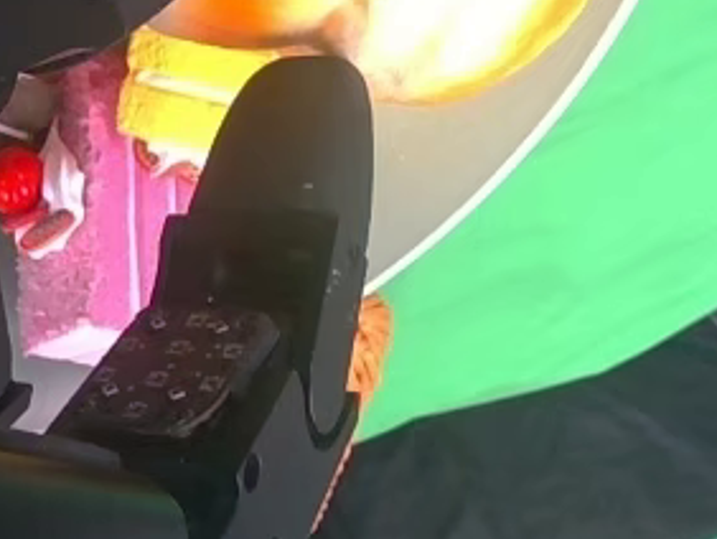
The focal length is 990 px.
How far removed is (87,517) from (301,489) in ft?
0.149

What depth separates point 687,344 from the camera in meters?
1.028

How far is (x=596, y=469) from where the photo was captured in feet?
3.120

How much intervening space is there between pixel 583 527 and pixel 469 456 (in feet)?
0.376

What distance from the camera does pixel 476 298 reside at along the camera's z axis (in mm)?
489

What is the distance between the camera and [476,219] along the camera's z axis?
1.402 feet

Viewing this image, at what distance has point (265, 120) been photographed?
12.4cm

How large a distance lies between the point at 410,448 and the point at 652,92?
56.6cm

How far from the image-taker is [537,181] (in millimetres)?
430

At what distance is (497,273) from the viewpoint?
1.565 feet

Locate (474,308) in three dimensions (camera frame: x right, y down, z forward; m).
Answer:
(0.054, 0.019, 0.495)

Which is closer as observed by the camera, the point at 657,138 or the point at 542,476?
the point at 657,138

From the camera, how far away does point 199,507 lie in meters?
0.090

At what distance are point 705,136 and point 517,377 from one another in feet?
0.611

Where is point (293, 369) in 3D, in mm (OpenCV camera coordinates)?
(-7, 11, 108)
